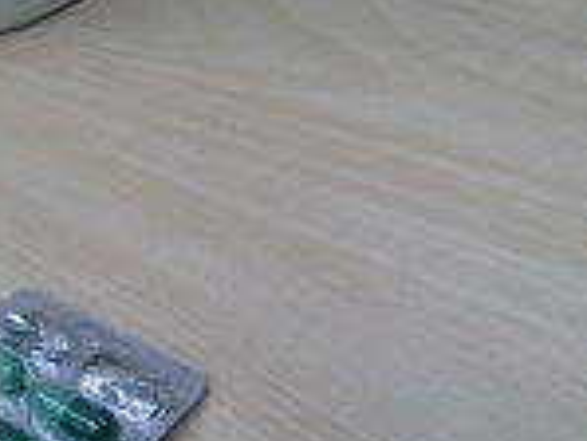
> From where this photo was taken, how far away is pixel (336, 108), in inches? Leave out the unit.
8.5
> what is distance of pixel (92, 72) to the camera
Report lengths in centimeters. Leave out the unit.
24.5
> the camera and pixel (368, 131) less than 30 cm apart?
Yes
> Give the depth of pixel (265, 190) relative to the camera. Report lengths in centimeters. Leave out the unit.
20.1
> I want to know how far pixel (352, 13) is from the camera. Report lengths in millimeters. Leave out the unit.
240
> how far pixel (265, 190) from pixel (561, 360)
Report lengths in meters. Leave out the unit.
0.077
